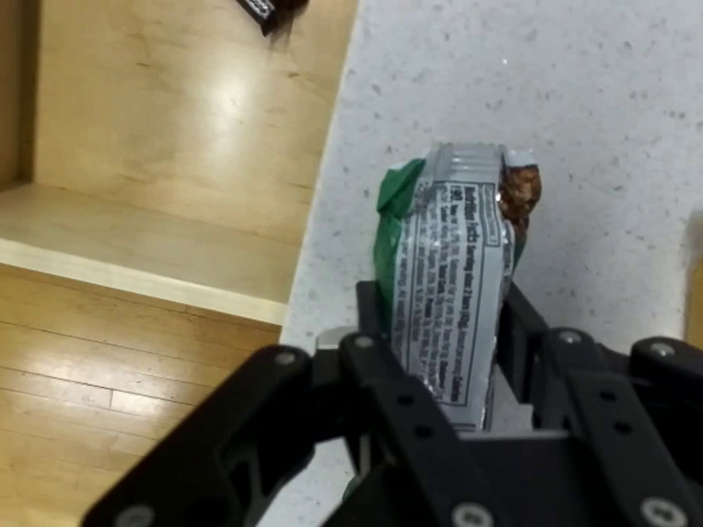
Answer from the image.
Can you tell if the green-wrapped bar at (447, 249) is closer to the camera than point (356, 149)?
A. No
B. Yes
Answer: B. Yes
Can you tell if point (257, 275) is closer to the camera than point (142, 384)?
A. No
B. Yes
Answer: B. Yes
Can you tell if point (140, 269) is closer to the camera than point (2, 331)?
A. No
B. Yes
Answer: B. Yes
